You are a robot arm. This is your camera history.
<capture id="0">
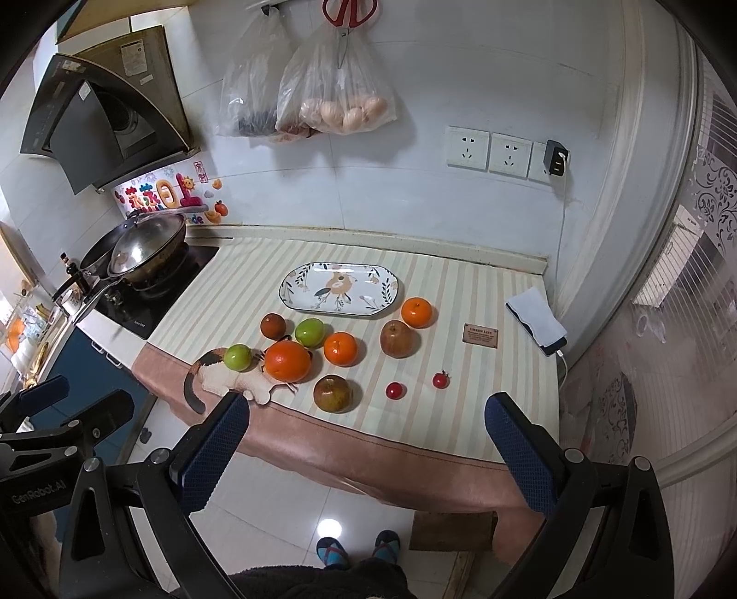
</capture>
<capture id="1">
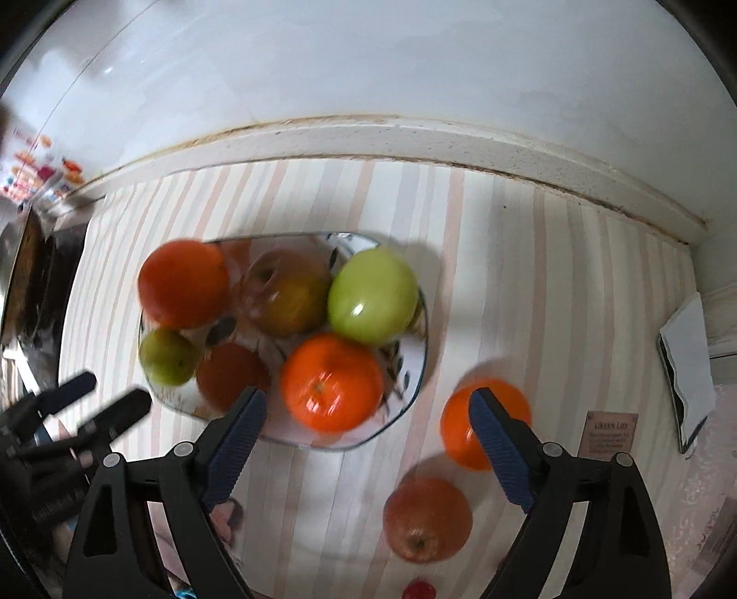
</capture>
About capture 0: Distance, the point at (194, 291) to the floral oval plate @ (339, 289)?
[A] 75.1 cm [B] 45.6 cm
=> B
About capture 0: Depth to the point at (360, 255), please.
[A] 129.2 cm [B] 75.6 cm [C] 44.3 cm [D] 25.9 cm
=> B
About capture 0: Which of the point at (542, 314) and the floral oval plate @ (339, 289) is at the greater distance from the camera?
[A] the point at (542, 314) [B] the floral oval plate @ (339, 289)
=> B
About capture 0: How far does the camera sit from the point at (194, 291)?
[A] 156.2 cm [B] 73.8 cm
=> B
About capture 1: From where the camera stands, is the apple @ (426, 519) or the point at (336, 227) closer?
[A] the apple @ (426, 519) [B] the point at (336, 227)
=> A
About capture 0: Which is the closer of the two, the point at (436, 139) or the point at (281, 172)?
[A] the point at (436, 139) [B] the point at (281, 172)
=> A
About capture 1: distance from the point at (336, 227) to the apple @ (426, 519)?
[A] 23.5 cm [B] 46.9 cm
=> A
